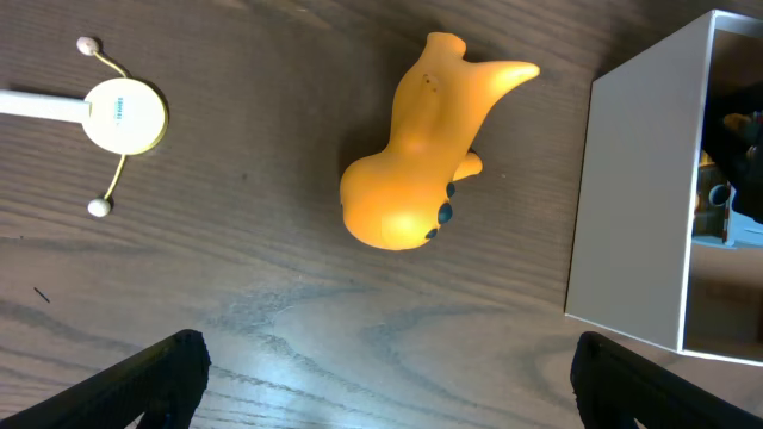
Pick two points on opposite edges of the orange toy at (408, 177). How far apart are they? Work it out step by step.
Real size ≈ 12.9 cm
Opposite edges: (368, 244), (479, 63)
Size in the image = sqrt((479 - 368)^2 + (244 - 63)^2) = 212 px
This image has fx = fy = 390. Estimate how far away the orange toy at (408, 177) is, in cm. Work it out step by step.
Depth = focal length * real size / size in the image = 390 * 12.9 / 212 = 23.7 cm
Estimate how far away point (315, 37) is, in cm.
28.2
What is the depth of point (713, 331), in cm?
30.6
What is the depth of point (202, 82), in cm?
27.0
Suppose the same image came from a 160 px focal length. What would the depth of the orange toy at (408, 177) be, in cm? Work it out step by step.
Depth = focal length * real size / size in the image = 160 * 12.9 / 212 = 9.7 cm
